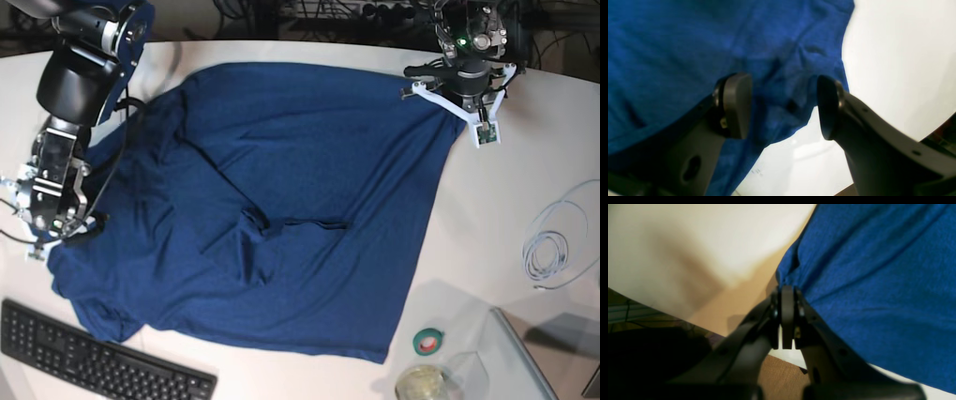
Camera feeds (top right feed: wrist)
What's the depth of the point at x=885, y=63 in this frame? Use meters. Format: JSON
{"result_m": 0.184}
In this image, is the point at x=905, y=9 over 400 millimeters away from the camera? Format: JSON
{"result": false}
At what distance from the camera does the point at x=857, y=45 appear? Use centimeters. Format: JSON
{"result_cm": 16.6}
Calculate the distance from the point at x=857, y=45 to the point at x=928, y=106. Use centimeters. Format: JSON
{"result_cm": 17.8}
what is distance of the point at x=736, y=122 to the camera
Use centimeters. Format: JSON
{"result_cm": 8.6}
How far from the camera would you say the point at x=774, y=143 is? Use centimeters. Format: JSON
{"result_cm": 17.6}
